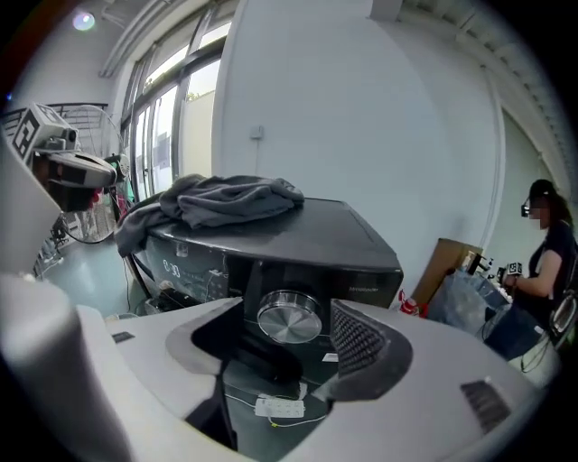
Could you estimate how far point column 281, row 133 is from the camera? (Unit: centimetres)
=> about 71.1 cm
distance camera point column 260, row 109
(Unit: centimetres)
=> about 68.0 cm
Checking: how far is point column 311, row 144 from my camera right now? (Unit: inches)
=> about 27.4 in
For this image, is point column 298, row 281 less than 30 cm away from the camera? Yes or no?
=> yes
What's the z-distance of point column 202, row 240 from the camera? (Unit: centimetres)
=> about 14.2 cm
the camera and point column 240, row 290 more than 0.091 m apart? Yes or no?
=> yes
